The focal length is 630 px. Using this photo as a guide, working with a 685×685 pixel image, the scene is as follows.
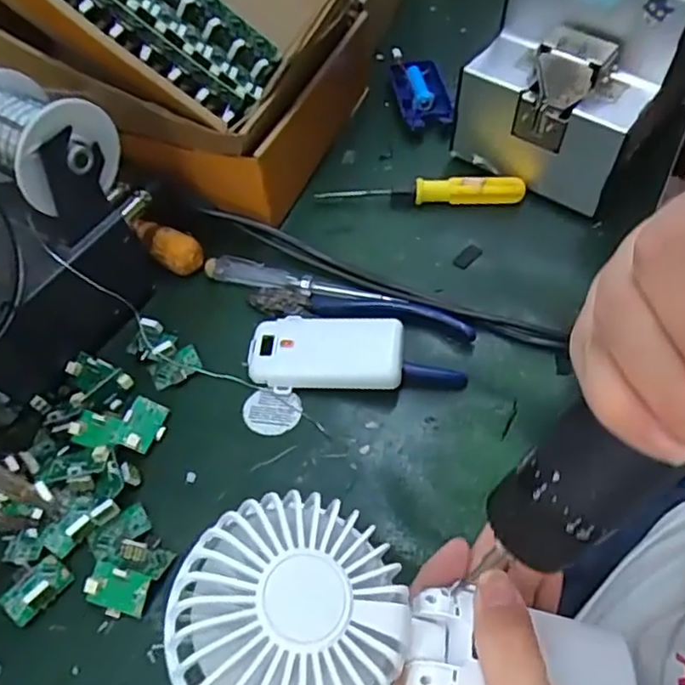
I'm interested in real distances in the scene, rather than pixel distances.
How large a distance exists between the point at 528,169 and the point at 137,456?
33.5 centimetres

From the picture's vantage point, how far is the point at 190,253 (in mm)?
428

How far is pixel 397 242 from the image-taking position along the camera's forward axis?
0.455 meters

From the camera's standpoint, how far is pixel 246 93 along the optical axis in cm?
40.4

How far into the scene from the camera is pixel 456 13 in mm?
643

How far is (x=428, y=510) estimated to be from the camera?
13.44 inches

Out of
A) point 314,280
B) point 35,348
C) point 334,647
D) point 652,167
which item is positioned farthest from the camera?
point 652,167

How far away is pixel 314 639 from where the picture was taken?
8.49 inches

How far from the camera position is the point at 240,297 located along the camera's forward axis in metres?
0.430

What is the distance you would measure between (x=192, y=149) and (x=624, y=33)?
298mm

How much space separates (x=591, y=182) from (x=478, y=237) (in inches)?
3.37

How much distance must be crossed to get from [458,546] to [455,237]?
0.816 ft

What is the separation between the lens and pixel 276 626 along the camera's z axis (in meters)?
0.215

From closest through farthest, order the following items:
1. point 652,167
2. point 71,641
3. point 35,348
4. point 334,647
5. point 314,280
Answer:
point 334,647 < point 71,641 < point 35,348 < point 314,280 < point 652,167

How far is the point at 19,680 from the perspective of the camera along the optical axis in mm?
305

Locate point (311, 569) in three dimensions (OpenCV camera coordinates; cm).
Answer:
(-1.1, 8.2, 22.9)

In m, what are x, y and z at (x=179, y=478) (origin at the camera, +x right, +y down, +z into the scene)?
(-0.092, 0.077, 0.359)

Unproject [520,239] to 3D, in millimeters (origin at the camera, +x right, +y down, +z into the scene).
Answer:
(131, -76, 456)

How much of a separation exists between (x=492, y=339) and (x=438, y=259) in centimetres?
7.7

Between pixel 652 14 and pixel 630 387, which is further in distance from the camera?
pixel 652 14

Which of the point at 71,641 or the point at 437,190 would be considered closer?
the point at 71,641

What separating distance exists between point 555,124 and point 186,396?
11.87 inches

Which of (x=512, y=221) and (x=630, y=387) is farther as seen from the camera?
(x=512, y=221)
